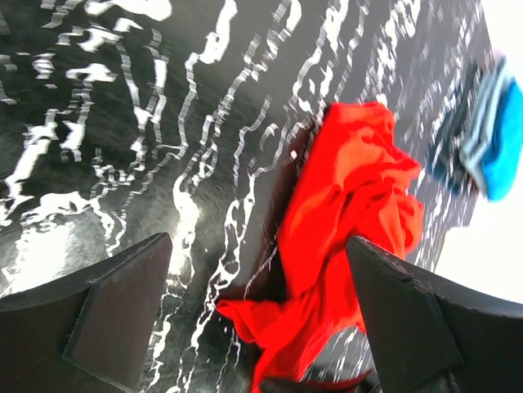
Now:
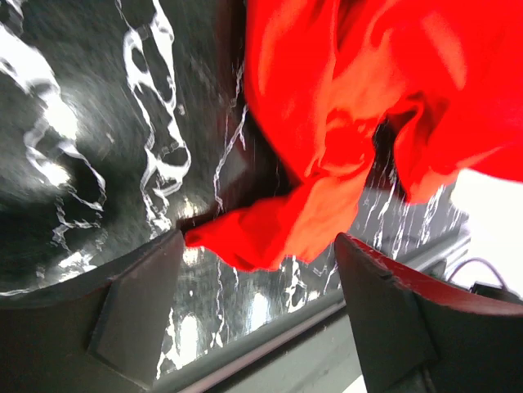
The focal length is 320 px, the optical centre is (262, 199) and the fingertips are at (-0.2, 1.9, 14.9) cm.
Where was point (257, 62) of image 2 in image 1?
[290, 221]
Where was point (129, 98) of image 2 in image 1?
[222, 231]
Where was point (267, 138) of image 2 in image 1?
[284, 266]
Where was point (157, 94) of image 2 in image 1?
[235, 232]
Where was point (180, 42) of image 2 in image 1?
[256, 207]
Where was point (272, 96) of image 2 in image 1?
[294, 241]
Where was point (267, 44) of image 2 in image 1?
[300, 215]
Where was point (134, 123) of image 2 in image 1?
[219, 244]
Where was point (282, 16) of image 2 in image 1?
[312, 200]
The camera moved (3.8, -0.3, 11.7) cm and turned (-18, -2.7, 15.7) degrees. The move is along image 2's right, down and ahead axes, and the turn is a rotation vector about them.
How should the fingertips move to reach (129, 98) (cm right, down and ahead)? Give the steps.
In image 1: (222, 231)
Lens distortion: small
With the camera's turn undone = (222, 231) rotated by (18, 2.7, -15.7) degrees = (233, 138)
Parallax in x = 233 − 129 = 104 px
Pixels from centre = 233 − 262 = -29 px
Depth = (focal length × move right − pixels from centre × move ahead) / parallax = (320 × 3.8 − (-29) × 11.7) / 104 = (1216 − (-339.3)) / 104 = 1555.3 / 104 = 15.0 cm
Right of the camera = (x − centre x) × depth / focal length = (129 − 262) × 15.0 / 320 = -6.2 cm
Down from the camera = (y − centre y) × depth / focal length = (98 − 199) × 15.0 / 320 = -4.7 cm
From the fingertips = (right, down, depth) − fingertips = (-6.2, -4.7, 15.0) − (-0.2, 1.9, 14.9) = (-6.0, -6.6, 0.1) cm
If I closed now, would that point be between the fingertips? no
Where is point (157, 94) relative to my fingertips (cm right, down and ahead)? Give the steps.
In image 1: (235, 232)
Lens distortion: small
With the camera's turn undone = (235, 232) rotated by (18, 2.7, -15.7) degrees = (246, 136)
Parallax in x = 246 − 157 = 89 px
Pixels from centre = 246 − 262 = -16 px
Depth = (focal length × move right − pixels from centre × move ahead) / parallax = (320 × 3.8 − (-16) × 11.7) / 89 = (1216 − (-187.2)) / 89 = 1403.2 / 89 = 15.8 cm
Right of the camera = (x − centre x) × depth / focal length = (157 − 262) × 15.8 / 320 = -5.2 cm
Down from the camera = (y − centre y) × depth / focal length = (94 − 199) × 15.8 / 320 = -5.2 cm
From the fingertips = (right, down, depth) − fingertips = (-5.2, -5.2, 15.8) − (-0.2, 1.9, 14.9) = (-5.0, -7.1, 0.9) cm
If I closed now, would that point be between the fingertips? no
